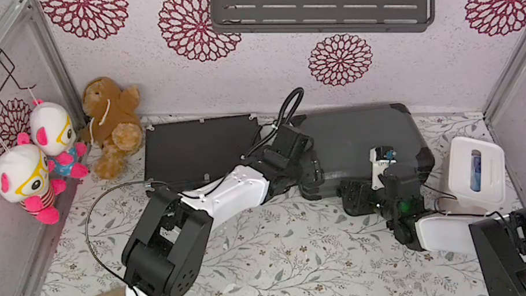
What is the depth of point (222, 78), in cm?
118.9
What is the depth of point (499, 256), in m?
0.522
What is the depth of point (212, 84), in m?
1.197
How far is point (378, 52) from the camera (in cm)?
113.6
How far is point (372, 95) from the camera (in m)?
1.237
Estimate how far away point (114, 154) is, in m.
1.059
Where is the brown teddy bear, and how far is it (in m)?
(112, 110), 1.118 m
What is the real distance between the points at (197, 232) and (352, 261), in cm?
50.8
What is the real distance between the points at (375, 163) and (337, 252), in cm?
22.0
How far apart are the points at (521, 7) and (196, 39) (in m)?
0.793
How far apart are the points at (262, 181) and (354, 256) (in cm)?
37.0
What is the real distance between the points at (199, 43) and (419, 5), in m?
0.534
